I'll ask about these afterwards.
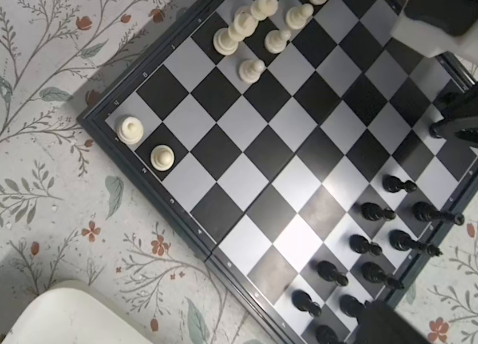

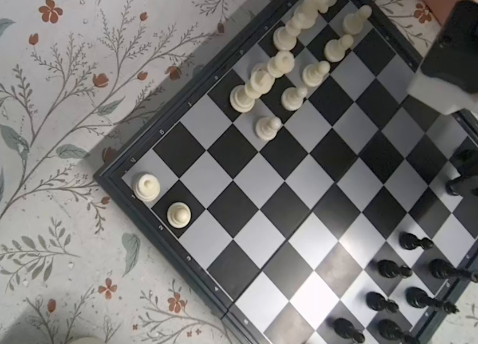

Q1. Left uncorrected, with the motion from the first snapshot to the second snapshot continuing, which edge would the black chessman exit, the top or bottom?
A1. Bottom

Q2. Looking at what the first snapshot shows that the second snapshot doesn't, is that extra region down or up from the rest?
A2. Down

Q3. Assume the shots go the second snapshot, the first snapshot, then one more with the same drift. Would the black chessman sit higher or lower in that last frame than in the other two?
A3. Higher

